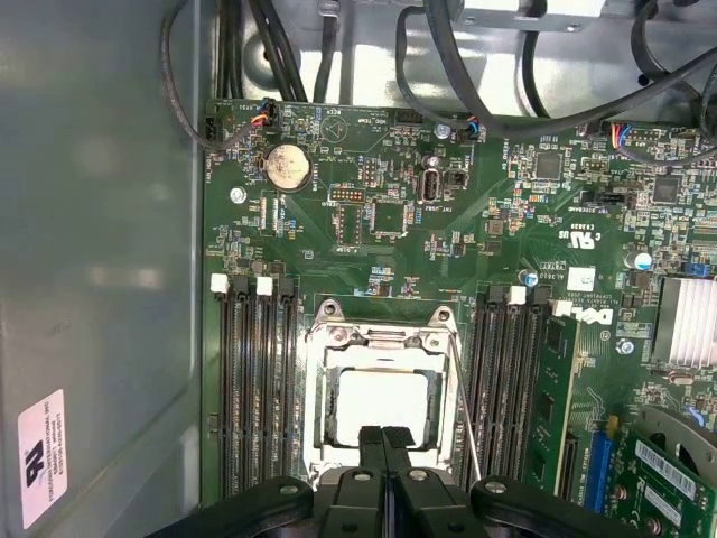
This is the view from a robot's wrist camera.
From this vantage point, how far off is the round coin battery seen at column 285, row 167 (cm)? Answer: About 20.5 centimeters
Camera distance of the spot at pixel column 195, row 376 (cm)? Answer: About 22.0 centimeters
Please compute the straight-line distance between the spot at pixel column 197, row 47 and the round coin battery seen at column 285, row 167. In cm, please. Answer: About 6.6 centimeters
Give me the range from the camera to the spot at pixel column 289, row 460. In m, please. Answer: About 0.230 meters
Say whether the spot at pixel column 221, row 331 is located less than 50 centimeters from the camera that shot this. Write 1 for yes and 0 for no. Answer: 1
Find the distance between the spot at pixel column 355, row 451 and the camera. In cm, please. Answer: About 22.1 centimeters
